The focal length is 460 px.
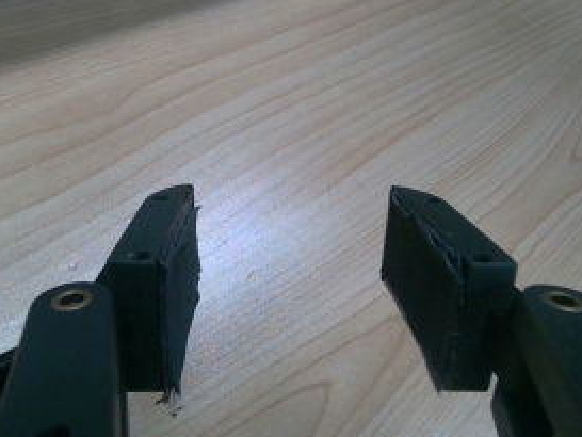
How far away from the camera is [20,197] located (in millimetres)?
141

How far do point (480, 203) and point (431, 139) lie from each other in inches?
1.41

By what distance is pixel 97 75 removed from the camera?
173 mm

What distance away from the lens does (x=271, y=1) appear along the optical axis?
0.750ft

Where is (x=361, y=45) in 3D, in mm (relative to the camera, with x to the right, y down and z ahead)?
(34, -85, 233)

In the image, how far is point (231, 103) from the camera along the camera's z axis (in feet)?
0.616

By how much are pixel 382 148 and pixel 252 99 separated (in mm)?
59

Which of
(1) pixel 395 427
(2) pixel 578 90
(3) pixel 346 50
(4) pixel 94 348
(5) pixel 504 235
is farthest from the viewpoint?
(2) pixel 578 90

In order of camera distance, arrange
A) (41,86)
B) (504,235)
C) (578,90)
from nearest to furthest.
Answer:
1. (41,86)
2. (504,235)
3. (578,90)

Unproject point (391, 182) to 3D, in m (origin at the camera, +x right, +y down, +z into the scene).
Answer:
(0.041, -0.015, 0.193)

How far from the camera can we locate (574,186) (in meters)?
0.229

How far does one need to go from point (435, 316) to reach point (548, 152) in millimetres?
188

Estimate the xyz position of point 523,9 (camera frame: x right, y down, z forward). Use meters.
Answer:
(0.145, -0.131, 0.302)

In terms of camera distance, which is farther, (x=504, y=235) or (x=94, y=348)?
(x=504, y=235)

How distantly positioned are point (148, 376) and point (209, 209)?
0.086m

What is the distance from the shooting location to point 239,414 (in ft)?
0.427

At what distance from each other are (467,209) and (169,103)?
0.130m

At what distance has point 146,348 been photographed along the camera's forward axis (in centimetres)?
7.9

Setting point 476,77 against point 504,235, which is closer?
point 504,235

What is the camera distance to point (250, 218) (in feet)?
0.537

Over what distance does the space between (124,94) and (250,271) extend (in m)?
0.084

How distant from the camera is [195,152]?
0.559 ft

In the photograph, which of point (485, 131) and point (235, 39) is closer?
point (235, 39)
